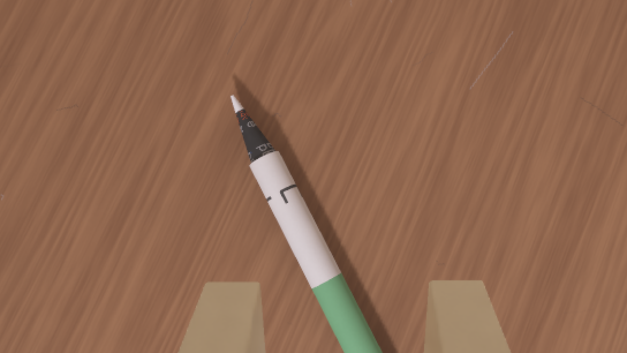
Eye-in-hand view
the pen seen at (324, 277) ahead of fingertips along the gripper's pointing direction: 2.8 inches
